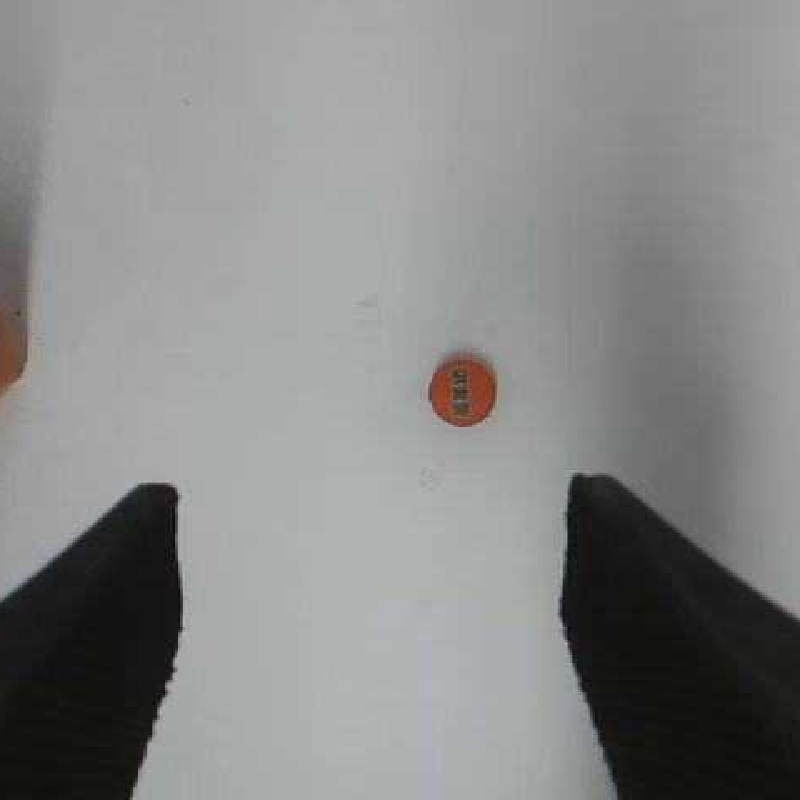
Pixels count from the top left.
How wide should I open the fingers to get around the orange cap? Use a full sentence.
From the image, the width of the orange cap is estimated at 28 mm.
